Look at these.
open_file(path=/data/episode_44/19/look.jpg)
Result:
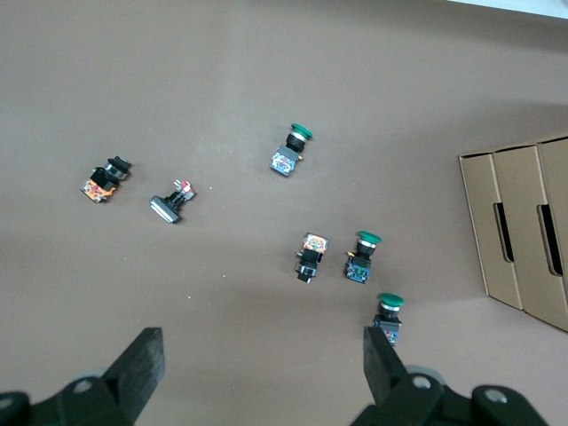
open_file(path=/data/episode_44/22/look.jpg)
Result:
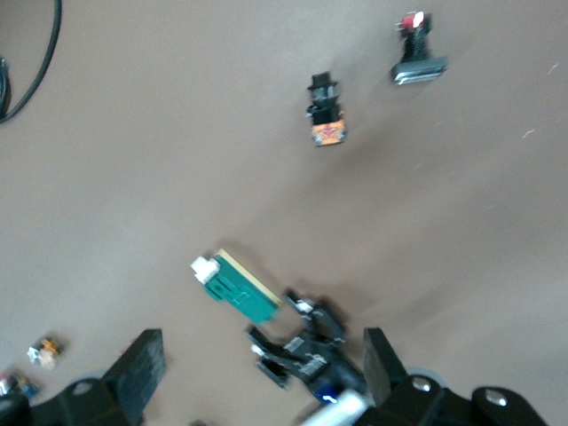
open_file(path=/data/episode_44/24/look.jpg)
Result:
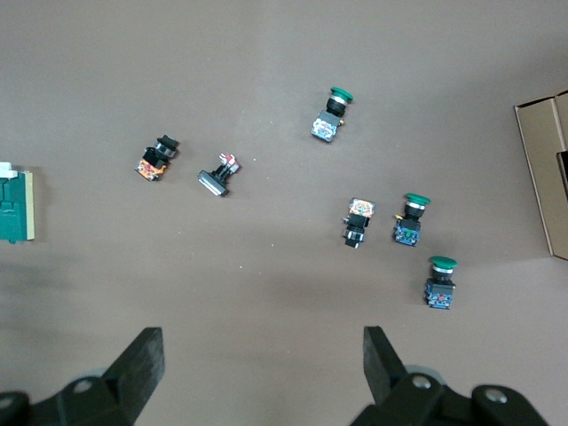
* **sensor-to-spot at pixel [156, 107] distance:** 57.0 centimeters.
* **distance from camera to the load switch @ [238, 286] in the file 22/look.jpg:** 47.3 centimeters.
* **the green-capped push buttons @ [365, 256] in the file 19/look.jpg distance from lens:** 54.7 centimeters.
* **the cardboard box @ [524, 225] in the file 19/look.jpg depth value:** 44.6 centimeters.
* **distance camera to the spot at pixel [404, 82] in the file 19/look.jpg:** 54.9 centimeters.
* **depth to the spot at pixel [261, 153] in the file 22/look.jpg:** 43.3 centimeters.
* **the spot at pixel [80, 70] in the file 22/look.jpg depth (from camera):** 42.4 centimeters.
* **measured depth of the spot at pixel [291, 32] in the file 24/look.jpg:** 53.5 centimeters.
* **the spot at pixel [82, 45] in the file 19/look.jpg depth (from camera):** 53.5 centimeters.
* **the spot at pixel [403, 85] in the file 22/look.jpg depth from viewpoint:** 37.8 centimeters.
